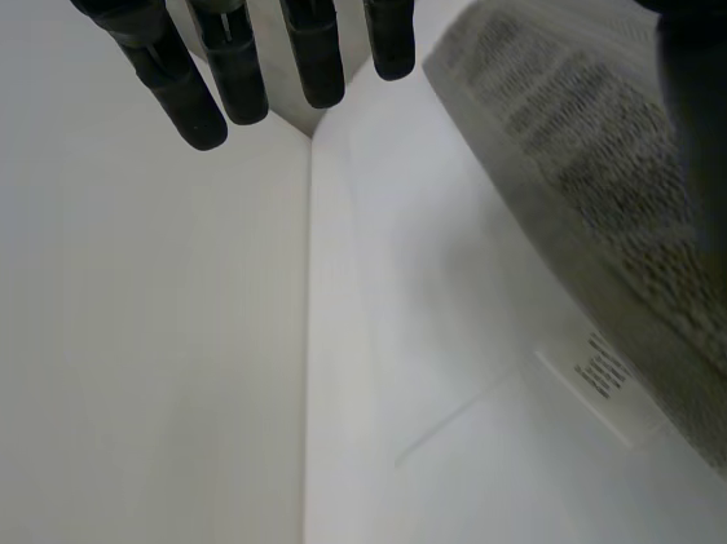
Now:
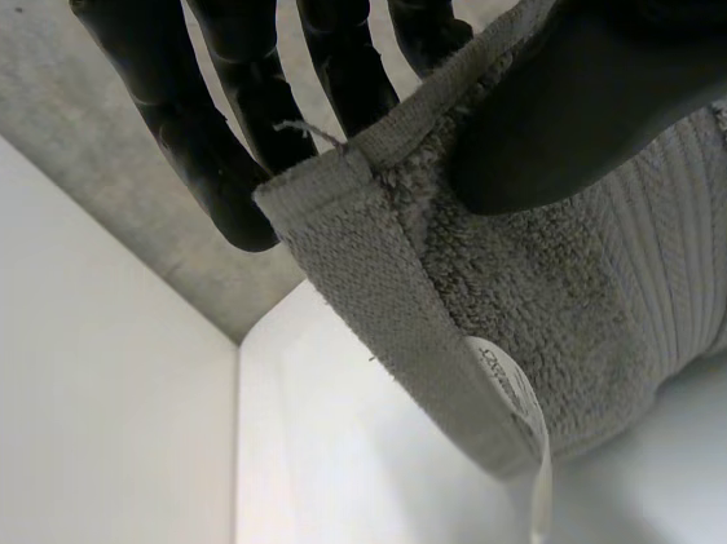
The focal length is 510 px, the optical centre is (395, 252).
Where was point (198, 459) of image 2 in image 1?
[264, 244]
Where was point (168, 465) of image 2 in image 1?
[228, 249]
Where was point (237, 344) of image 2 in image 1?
[309, 136]
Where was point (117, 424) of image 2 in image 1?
[163, 208]
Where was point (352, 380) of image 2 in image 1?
[421, 140]
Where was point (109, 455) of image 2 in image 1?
[154, 237]
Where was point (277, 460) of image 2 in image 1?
[344, 239]
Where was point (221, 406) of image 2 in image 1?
[292, 195]
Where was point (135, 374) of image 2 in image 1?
[184, 160]
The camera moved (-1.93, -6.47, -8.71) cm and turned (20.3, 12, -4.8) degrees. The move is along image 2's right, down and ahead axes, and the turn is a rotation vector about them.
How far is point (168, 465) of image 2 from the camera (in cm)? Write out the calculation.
Match in image 1: (228, 249)
Lens distortion: small
Corrected for the turn = (228, 249) rotated by (-20.3, -12, 4.8) degrees = (75, 425)
Disparity in x = 75 - 168 = -93 px
Pixels from centre = 75 - 395 = -320 px
Depth = (focal length * move right - pixels from centre * move ahead) / disparity = (510 * (-1.93) - (-320) * (-8.71)) / (-93) = (-984.3 - 2787.2) / (-93) = -3771.5 / (-93) = 40.6 cm
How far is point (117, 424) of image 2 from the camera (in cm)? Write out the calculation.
Match in image 1: (163, 208)
Lens distortion: small
Corrected for the turn = (163, 208) rotated by (-20.3, -12, 4.8) degrees = (6, 371)
Disparity in x = 6 - 117 = -111 px
Pixels from centre = 6 - 395 = -389 px
Depth = (focal length * move right - pixels from centre * move ahead) / disparity = (510 * (-1.93) - (-389) * (-8.71)) / (-111) = (-984.3 - 3388.19) / (-111) = -4372.49 / (-111) = 39.4 cm
